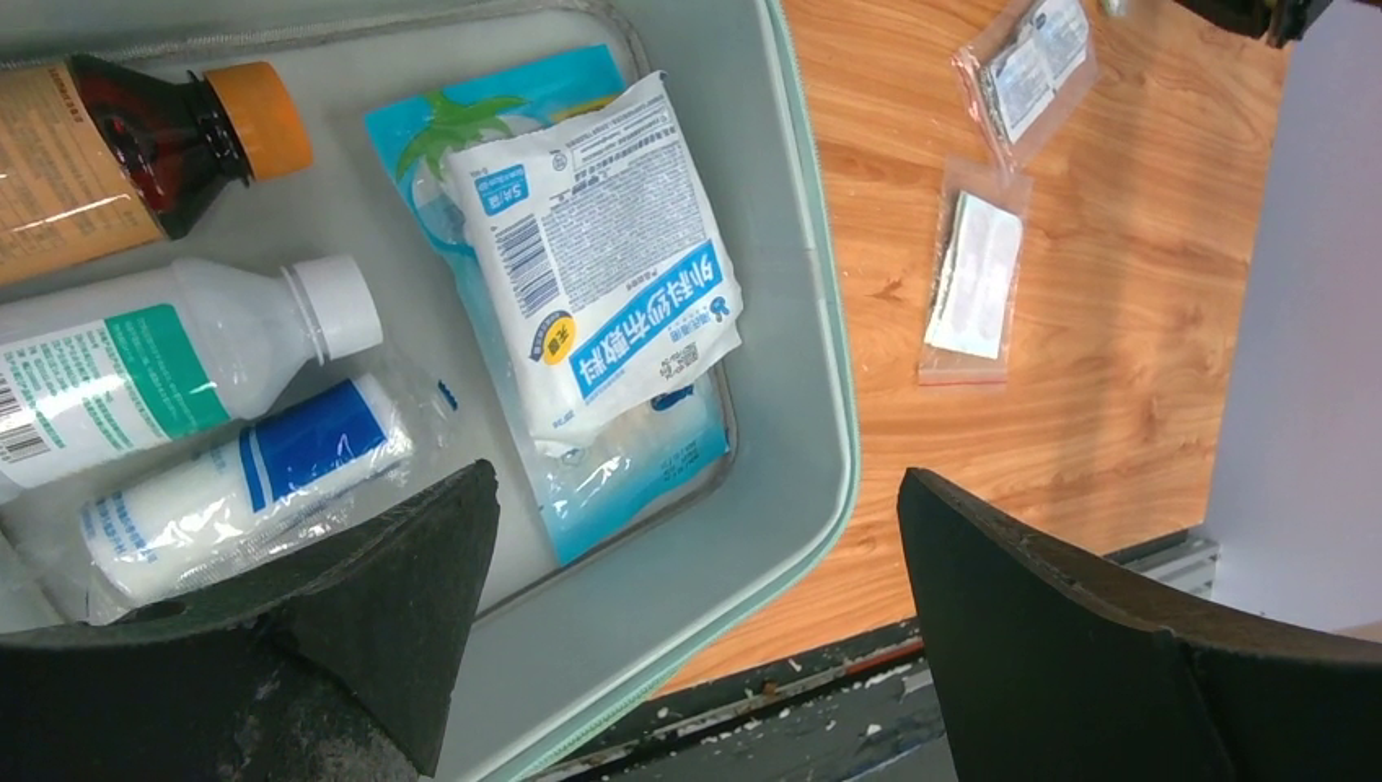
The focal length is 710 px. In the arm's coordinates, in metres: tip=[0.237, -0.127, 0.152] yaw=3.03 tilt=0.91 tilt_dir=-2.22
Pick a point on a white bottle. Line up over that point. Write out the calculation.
White bottle: pixel (155, 354)
Going straight down, the gripper lands at: (530, 413)
Offset right in the image ≈ -0.096 m
Offset up in the image ≈ 0.022 m
Image right, in the arm's axes = (cos(yaw), sin(yaw)) = (cos(3.03), sin(3.03)) = (-0.994, 0.111)
Image up, in the arm's axes = (-sin(yaw), cos(yaw)) = (-0.111, -0.994)
Move = offset right · image right + offset up · image up = -0.096 · (-0.994, 0.111) + 0.022 · (-0.111, -0.994) = (0.093, -0.033) m
Target = tip + move = (0.237, -0.127) + (0.093, -0.033) = (0.330, -0.160) m
Distance to move = √(0.093² + (-0.033)²) = 0.099 m
Lined up to begin with (within 0.02 m)? 0.099 ≥ 0.02, so no
